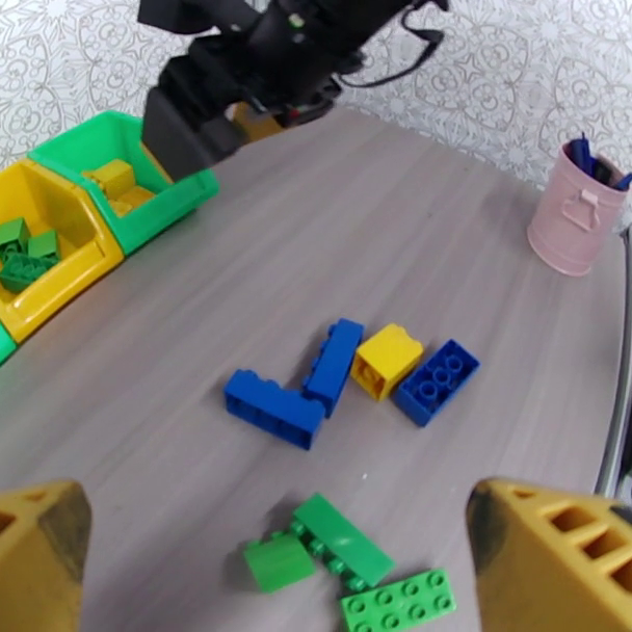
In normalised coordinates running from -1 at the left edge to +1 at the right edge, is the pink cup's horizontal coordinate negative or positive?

positive

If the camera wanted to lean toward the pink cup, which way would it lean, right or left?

right

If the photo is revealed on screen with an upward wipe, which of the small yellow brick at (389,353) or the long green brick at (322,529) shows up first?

the long green brick

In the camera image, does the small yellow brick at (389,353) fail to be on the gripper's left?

yes

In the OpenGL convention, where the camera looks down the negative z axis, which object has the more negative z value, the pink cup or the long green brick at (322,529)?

the pink cup

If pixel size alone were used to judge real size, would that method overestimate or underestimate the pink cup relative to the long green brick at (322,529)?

underestimate

